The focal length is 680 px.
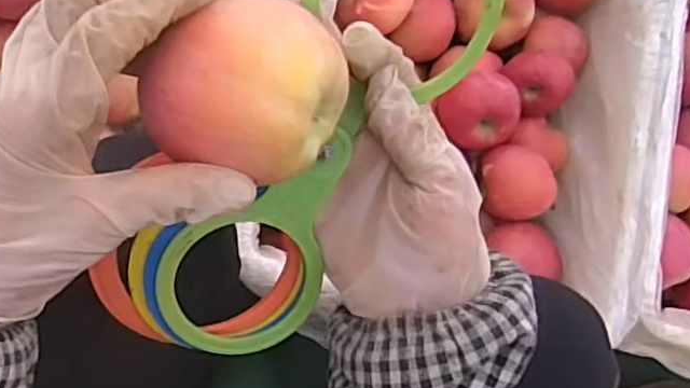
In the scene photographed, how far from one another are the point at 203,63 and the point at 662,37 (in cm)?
54.3

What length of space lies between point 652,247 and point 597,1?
26.6 cm

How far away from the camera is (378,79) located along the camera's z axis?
0.299 m

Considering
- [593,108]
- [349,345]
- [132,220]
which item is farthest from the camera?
[593,108]

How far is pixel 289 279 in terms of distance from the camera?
0.339 m

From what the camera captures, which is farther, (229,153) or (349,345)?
(349,345)

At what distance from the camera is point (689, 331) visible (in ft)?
2.050

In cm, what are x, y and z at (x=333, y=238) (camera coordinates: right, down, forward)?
(-0.7, 2.1, 32.2)

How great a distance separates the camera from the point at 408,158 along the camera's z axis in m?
0.303

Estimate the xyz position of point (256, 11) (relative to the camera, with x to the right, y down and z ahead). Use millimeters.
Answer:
(-32, -64, 236)

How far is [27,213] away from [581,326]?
0.409 metres

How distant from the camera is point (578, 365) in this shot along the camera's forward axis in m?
0.508

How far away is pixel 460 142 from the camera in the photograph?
0.694 meters

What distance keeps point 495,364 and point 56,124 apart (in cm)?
20.9

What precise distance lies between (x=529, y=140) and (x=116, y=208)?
56.5 cm

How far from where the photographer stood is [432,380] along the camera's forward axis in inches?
11.56

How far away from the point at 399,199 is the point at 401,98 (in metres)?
0.045

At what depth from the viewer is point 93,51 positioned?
0.212 metres

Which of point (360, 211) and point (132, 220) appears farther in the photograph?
point (360, 211)

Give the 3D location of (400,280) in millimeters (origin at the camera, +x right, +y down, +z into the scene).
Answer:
(23, 38, 305)

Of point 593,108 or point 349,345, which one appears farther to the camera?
point 593,108

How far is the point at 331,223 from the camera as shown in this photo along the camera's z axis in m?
0.324

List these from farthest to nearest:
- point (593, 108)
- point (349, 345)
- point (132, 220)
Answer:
point (593, 108), point (349, 345), point (132, 220)
